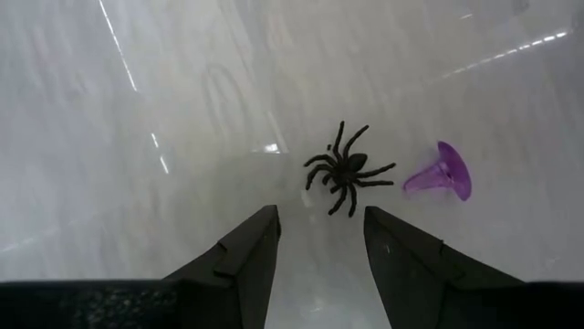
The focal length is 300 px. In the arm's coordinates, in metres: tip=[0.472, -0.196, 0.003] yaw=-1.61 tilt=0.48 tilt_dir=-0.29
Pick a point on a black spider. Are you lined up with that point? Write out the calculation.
Black spider: pixel (347, 171)
Where the gripper would land: (321, 219)
Offset right in the picture ≈ 0.009 m
Offset up in the picture ≈ 0.017 m
Picture right, in the arm's axes = (cos(yaw), sin(yaw)) = (cos(-1.61), sin(-1.61)) = (-0.039, -0.999)
Picture up, in the arm's axes = (-sin(yaw), cos(yaw)) = (0.999, -0.039)
Move = offset right × picture right + offset up × picture up = 0.009 × (-0.039, -0.999) + 0.017 × (0.999, -0.039) = (0.017, -0.010) m
New position = tip + move = (0.472, -0.196) + (0.017, -0.010) = (0.489, -0.206) m
Length of the move = √(0.017² + (-0.010)²) = 0.01972 m
Lined up (within 0.02 m)? 0.01972 < 0.02, so yes
